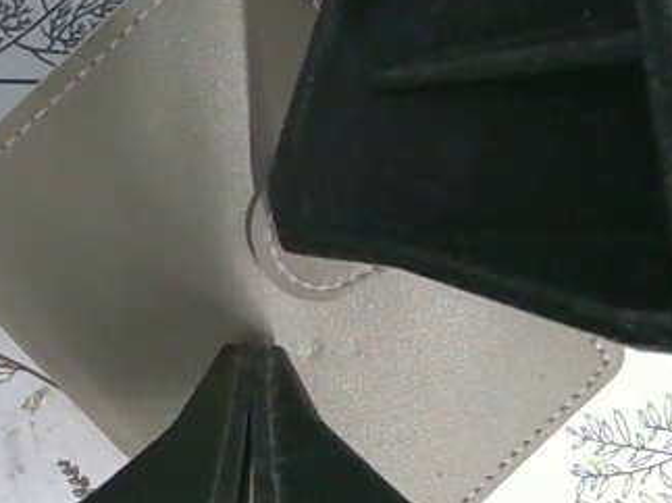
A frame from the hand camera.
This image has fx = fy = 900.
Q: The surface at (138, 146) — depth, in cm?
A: 13.3 centimetres
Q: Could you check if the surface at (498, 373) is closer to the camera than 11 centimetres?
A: no
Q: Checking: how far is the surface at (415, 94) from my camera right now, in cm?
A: 10.9 centimetres
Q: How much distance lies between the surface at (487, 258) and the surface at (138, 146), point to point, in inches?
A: 2.4 inches
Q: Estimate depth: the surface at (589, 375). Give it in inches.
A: 6.5 inches
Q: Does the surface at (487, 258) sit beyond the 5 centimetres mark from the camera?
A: yes
